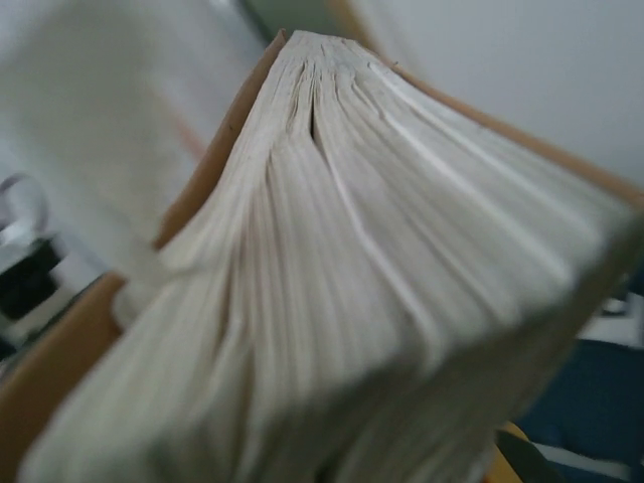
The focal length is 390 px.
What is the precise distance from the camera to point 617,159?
521mm

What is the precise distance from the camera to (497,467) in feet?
0.177
